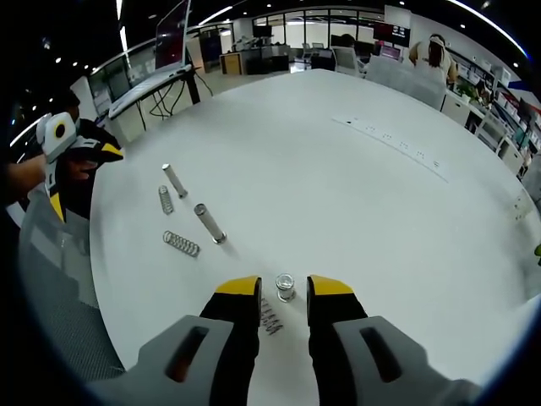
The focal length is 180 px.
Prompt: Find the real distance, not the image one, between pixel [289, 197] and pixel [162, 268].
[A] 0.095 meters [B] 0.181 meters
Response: B

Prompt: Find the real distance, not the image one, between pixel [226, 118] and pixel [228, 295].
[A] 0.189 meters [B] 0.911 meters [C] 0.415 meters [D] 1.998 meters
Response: C

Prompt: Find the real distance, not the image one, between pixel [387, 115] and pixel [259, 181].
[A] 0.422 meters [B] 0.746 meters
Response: A

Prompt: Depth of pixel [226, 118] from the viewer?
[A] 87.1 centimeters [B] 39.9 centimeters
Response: B

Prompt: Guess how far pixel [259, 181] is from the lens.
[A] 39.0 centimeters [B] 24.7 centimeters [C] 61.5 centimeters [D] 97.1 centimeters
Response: B

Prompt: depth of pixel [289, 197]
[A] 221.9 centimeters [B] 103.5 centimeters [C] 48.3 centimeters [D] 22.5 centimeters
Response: D

